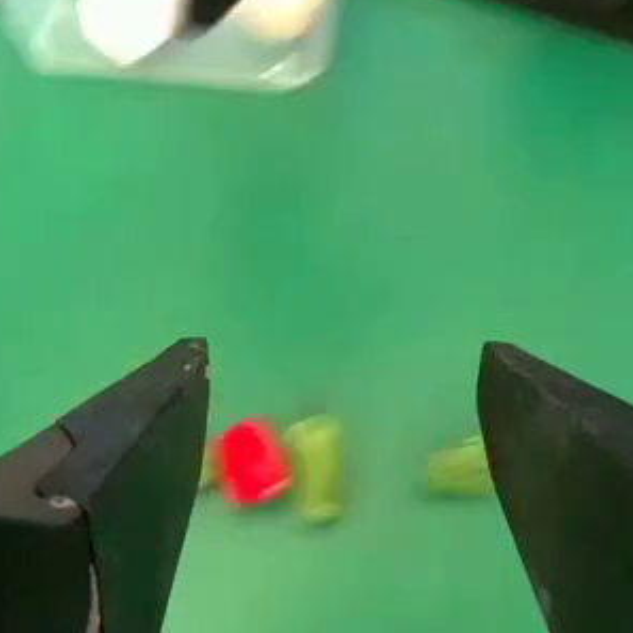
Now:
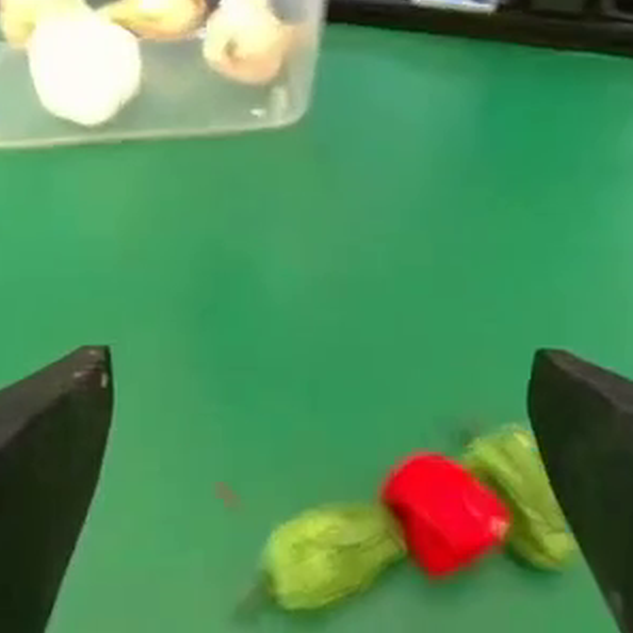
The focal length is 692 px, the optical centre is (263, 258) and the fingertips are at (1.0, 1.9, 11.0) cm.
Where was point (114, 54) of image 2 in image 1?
[154, 4]
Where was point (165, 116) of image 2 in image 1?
[197, 64]
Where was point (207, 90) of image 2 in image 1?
[234, 44]
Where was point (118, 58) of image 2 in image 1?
[157, 8]
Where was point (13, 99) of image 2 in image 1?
[71, 28]
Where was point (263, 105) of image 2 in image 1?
[282, 65]
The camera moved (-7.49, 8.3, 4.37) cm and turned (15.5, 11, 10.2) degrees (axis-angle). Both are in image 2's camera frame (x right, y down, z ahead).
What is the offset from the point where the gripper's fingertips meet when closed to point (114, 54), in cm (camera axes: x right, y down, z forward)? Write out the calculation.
Match in image 1: (154, 4)
Lens distortion: small
Corrected for the turn = (154, 4) rotated by (-15.5, -11, -10.2) degrees = (-5, 228)
Disparity in y = 228 - 54 = 174 px
Pixels from centre = 228 - 258 = -30 px
Depth = (focal length · move down - pixels from centre · move ahead) / disparity = (692 · 8.3 - (-30) · 4.37) / 174 = (5743.6 - (-131.1)) / 174 = 5874.7 / 174 = 33.8 cm
Right of the camera = (x - centre x) · depth / focal length = (114 - 263) · 33.8 / 692 = -7.3 cm
Down from the camera = (y - centre y) · depth / focal length = (54 - 258) · 33.8 / 692 = -10.0 cm
Offset = (right, down, depth) - fingertips = (-7.3, -10.0, 33.8) - (1.0, 1.9, 11.0) = (-8.3, -11.9, 22.8) cm
Between the fingers? no
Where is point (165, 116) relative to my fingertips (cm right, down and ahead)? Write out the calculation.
Match in image 1: (197, 64)
Lens distortion: small
Corrected for the turn = (197, 64) rotated by (-15.5, -11, -10.2) degrees = (46, 278)
Disparity in y = 278 - 116 = 162 px
Pixels from centre = 278 - 258 = 20 px
Depth = (focal length · move down - pixels from centre · move ahead) / disparity = (692 · 8.3 - 20 · 4.37) / 162 = (5743.6 - 87.4) / 162 = 5656.2 / 162 = 34.9 cm
Right of the camera = (x - centre x) · depth / focal length = (165 - 263) · 34.9 / 692 = -4.9 cm
Down from the camera = (y - centre y) · depth / focal length = (116 - 258) · 34.9 / 692 = -7.2 cm
Offset = (right, down, depth) - fingertips = (-4.9, -7.2, 34.9) - (1.0, 1.9, 11.0) = (-5.9, -9.1, 23.9) cm
Between the fingers? no
